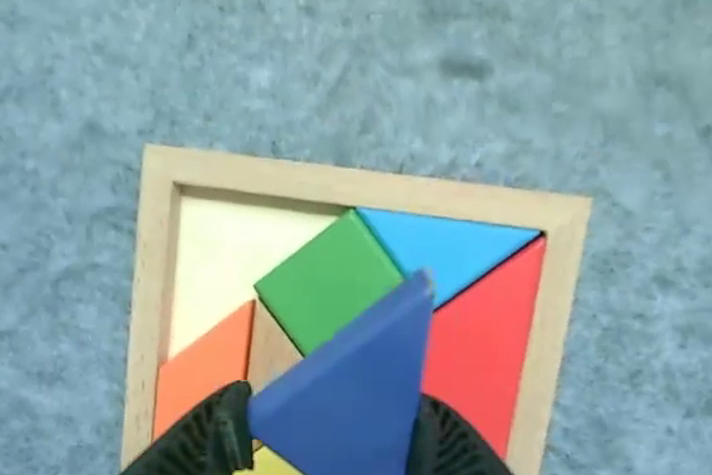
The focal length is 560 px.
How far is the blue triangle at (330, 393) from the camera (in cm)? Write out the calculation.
True size: about 3.1 cm
Opposite edges: (271, 384), (418, 407)
Apparent size = sqrt((418 - 271)^2 + (407 - 384)^2) = 149 px
Depth = focal length * true size / apparent size = 560 * 3.1 / 149 = 11.7 cm
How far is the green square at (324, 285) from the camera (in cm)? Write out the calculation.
True size: about 3.5 cm
Opposite edges: (279, 321), (379, 243)
Apparent size = sqrt((379 - 279)^2 + (321 - 243)^2) = 127 px
Depth = focal length * true size / apparent size = 560 * 3.5 / 127 = 15.4 cm
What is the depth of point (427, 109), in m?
0.153
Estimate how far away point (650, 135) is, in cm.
14.7
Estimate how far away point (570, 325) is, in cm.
15.6
